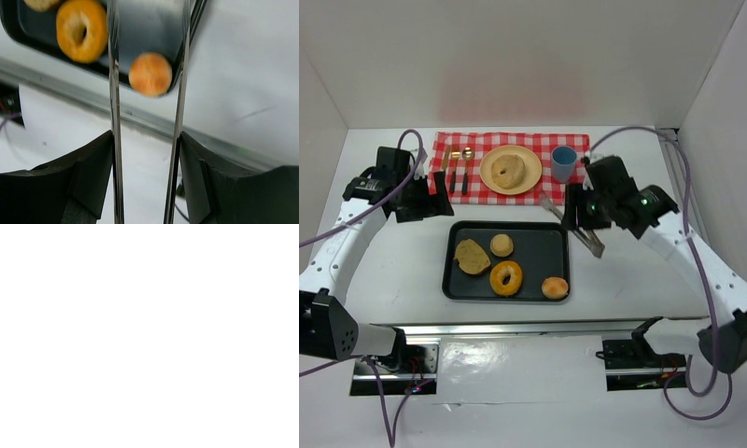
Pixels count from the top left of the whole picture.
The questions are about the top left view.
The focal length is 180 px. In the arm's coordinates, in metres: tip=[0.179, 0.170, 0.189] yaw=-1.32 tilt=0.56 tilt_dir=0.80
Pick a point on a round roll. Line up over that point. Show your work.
Round roll: at (150, 74)
Spot straight below the gripper: (183, 84)
Error right in the picture: about -0.042 m
Error up in the picture: about 0.020 m
Picture right, in the arm's axes = (cos(yaw), sin(yaw)) = (cos(-1.32), sin(-1.32)) = (0.248, -0.969)
Picture up, in the arm's axes = (-sin(yaw), cos(yaw)) = (0.969, 0.248)
Move = error right * picture right + error up * picture up = -0.042 * (0.248, -0.969) + 0.020 * (0.969, 0.248) = (0.009, 0.046) m
Target = tip + move = (0.179, 0.170) + (0.009, 0.046) = (0.188, 0.216) m
Distance to move = sqrt(0.009^2 + 0.046^2) = 0.047 m
Lined up to begin with (within 0.02 m)? 0.047 >= 0.02, so no
